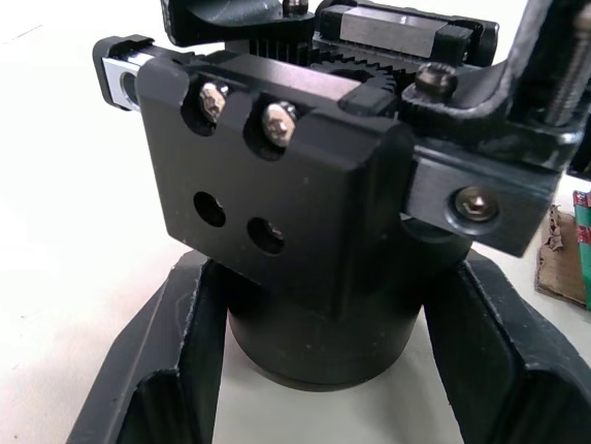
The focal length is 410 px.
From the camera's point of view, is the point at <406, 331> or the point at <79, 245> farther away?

The point at <79, 245>, by depth.

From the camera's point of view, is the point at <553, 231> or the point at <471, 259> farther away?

The point at <553, 231>, by depth.

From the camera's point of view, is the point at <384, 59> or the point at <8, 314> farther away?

The point at <8, 314>, by depth.

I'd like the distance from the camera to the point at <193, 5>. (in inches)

Approximately 2.7 inches.

